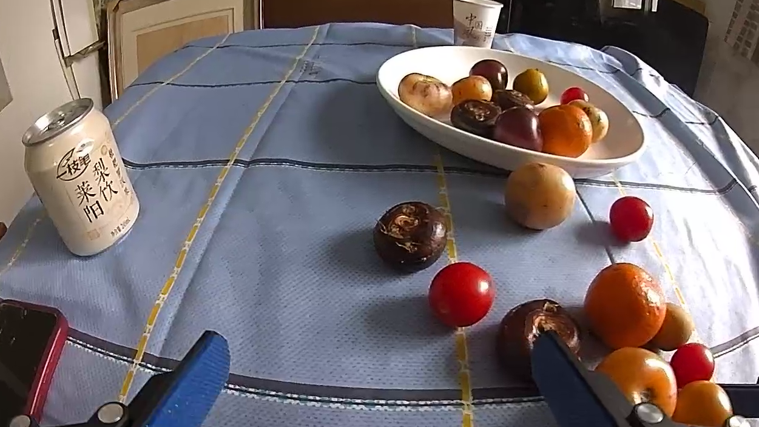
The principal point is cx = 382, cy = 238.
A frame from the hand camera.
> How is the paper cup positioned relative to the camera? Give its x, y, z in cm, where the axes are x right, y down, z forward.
(12.9, -29.3, 43.5)
